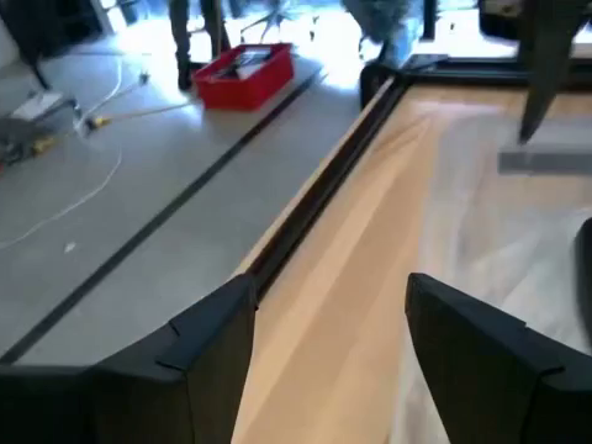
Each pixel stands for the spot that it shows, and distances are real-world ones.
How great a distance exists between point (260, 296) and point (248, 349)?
26.0 centimetres

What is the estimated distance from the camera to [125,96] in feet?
10.136

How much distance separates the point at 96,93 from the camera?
3.267 meters

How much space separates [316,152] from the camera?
77.89 inches

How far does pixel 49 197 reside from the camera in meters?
2.075

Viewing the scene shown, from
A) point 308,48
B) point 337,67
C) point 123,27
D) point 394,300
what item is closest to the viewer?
point 394,300

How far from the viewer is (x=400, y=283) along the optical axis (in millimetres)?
344

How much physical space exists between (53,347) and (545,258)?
145.0 cm

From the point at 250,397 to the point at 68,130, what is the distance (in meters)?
3.054

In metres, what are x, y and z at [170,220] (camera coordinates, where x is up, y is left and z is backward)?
(0.007, 0.555, -1.750)

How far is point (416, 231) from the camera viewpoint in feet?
1.274

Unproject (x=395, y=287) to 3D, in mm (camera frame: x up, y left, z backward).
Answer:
(-56, -84, -340)

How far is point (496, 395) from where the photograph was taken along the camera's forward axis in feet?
0.211

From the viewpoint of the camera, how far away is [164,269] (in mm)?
1512

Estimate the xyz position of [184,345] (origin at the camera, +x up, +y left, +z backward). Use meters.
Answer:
(-0.021, 0.018, -0.065)

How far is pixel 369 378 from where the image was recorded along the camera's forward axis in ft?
0.931

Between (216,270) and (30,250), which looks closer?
(216,270)

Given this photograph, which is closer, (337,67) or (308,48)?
(337,67)

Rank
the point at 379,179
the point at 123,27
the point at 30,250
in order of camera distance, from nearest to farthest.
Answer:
1. the point at 379,179
2. the point at 30,250
3. the point at 123,27

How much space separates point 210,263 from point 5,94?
9.932ft

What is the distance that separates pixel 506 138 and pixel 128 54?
4236 millimetres

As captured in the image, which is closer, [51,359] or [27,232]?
[51,359]

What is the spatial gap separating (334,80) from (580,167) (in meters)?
2.359
